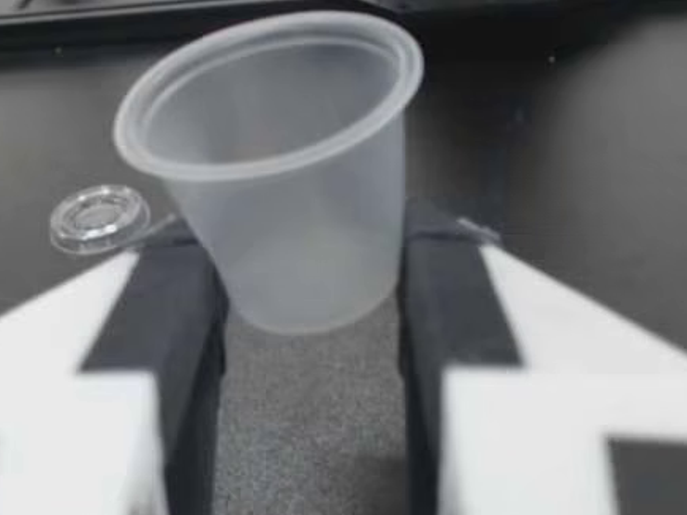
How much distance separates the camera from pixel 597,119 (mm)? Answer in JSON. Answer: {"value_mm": 511}
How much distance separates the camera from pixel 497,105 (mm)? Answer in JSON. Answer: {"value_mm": 536}
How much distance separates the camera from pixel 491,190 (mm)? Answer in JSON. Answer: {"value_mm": 467}
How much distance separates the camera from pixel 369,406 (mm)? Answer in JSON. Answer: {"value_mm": 358}
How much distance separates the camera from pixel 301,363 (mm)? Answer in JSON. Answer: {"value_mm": 381}
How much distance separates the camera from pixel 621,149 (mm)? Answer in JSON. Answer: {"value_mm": 486}
